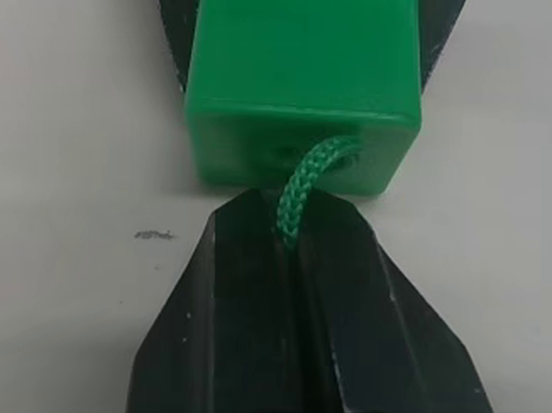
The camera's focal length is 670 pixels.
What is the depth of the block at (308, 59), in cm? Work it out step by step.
Physical span ≈ 2.9 cm
Edges: (194, 54), (419, 65)
Span in pixels = √((419 − 194)² + (65 − 54)²) = 225 px
Depth = focal length × physical span / span in pixels = 670 × 2.9 / 225 = 8.6 cm
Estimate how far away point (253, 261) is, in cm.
7.6
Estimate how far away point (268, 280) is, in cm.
7.2
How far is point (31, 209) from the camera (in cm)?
10.2
